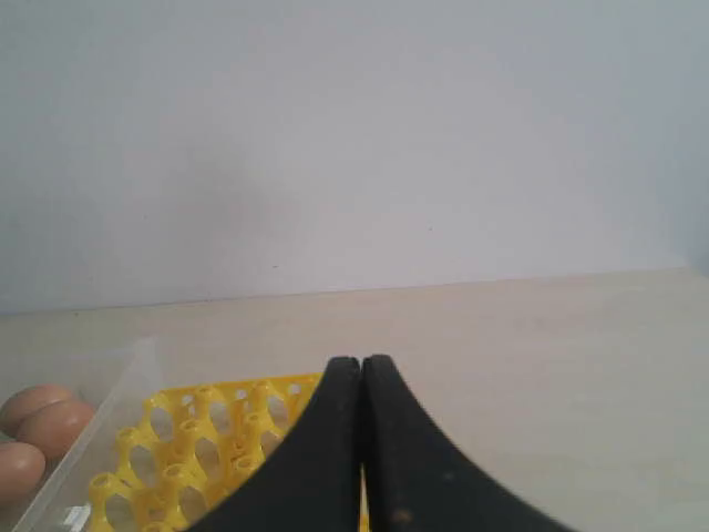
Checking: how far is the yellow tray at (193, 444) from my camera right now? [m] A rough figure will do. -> Roughly 0.38 m.
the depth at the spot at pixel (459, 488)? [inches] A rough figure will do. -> 3 in or so.
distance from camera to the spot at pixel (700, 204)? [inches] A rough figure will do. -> About 27 in from the camera.
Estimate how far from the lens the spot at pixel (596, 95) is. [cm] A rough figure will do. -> I'd estimate 64 cm.
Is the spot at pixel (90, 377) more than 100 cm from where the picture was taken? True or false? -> False.
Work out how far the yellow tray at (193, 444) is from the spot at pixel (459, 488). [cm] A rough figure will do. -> About 35 cm apart.
